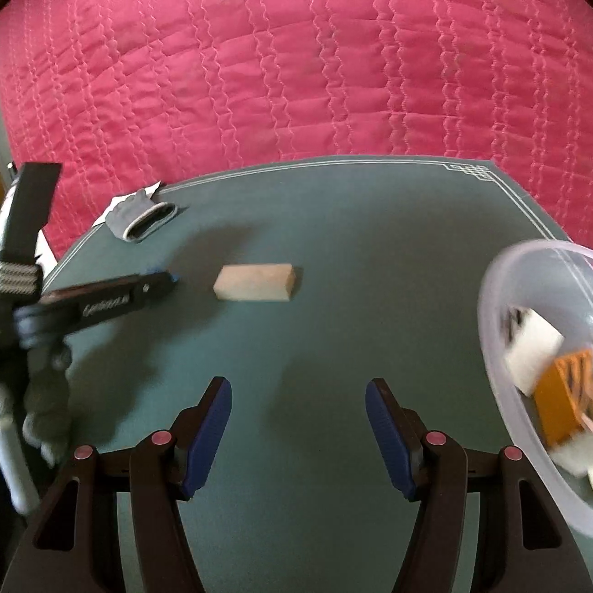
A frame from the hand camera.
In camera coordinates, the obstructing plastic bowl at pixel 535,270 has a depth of 15.6 cm.
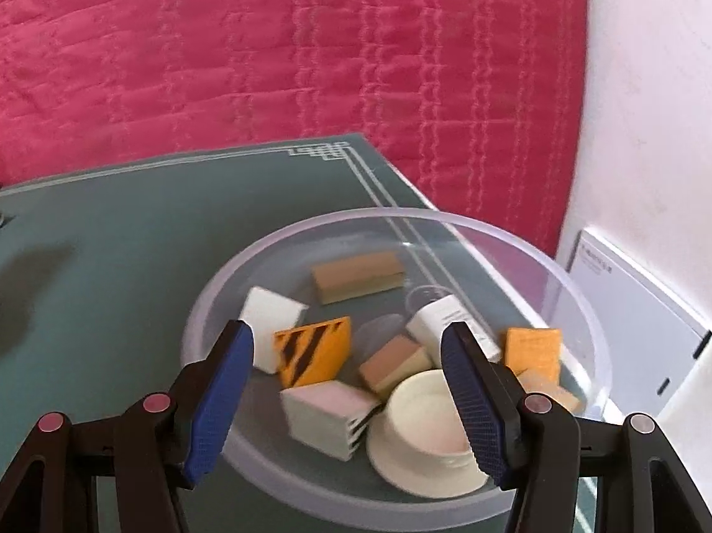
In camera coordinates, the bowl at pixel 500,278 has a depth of 26.5 cm.
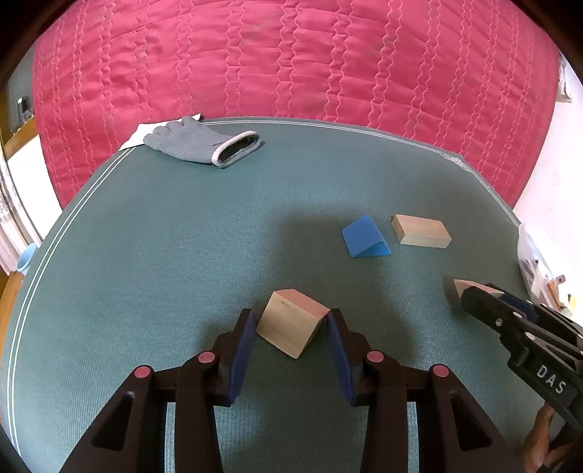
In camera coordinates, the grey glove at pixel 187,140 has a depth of 25.6 cm.
